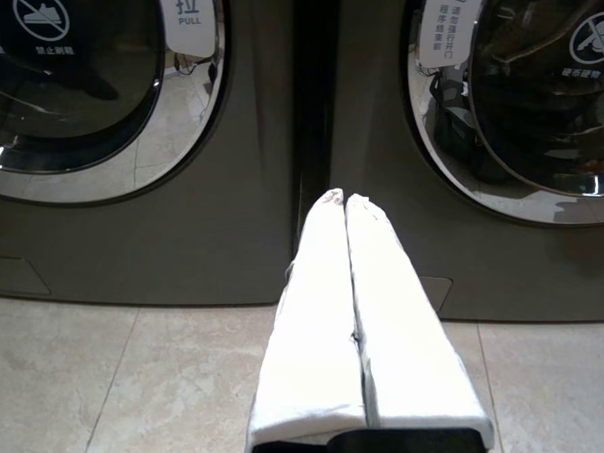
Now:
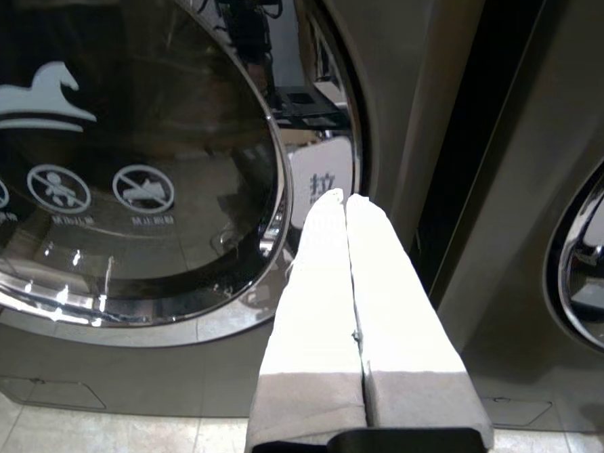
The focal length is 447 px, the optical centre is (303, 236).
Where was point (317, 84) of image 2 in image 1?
out of view
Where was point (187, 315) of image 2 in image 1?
[100, 162]
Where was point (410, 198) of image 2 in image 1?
[272, 29]
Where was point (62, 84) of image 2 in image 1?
out of view
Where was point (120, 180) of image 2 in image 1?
[19, 2]
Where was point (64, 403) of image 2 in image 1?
[13, 289]
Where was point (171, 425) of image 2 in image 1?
[112, 313]
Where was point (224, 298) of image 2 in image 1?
[129, 141]
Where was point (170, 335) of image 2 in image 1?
[89, 187]
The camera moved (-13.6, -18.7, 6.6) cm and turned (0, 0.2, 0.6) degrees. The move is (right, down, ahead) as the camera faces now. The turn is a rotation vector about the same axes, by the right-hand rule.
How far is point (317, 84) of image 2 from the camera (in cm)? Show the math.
Match in image 1: out of view, so can't triangulate
Estimated depth ≈ 31.1 cm
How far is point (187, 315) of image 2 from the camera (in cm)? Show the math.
Match in image 1: (100, 162)
Lens distortion: small
Corrected for the turn = (100, 162) rotated by (0, -0.2, -0.6) degrees = (97, 164)
Shift in y = 164 - 315 = -151 px
Pixels from centre = 164 - 236 = -72 px
Depth = (focal length · move down - pixels from centre · move ahead) / shift = (447 · (-18.7) - (-72) · 6.6) / (-151) = (-8358.9 - (-475.2)) / (-151) = -7883.7 / (-151) = 52.2 cm
